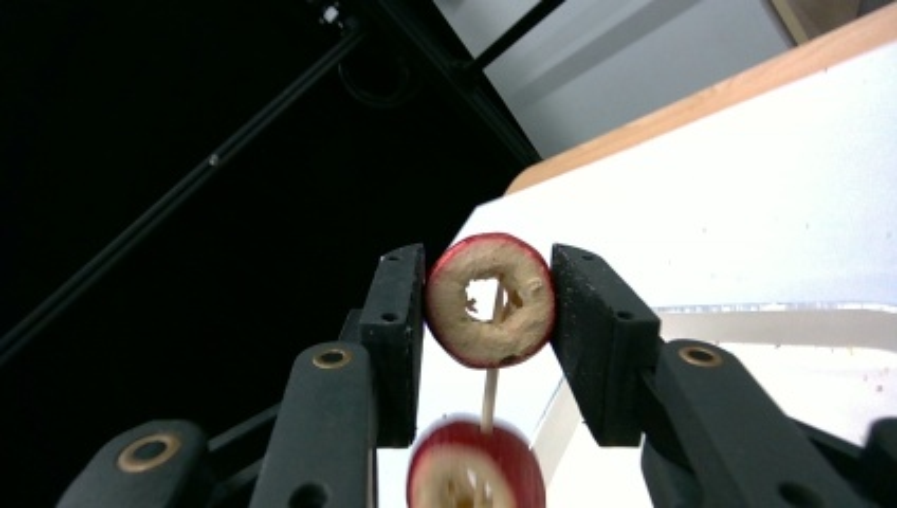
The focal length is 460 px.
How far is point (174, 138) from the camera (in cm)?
108.5
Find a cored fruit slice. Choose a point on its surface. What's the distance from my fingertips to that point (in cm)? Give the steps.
Where the fingertips would meet: at (483, 280), depth ≈ 11.2 cm
Cored fruit slice: at (489, 343), depth ≈ 8.9 cm
Forward = object depth - fingertip depth = 8.9 - 11.2 = -2.3 cm
Right of the fingertips ≈ -0.1 cm
Down from the fingertips ≈ 1.1 cm
Straight-line distance = √(forward² + right² + down²) = √((-2.3)² + (-0.1)² + 1.1²) = 2.6 cm
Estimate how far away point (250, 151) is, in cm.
117.0
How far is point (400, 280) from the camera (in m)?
0.09
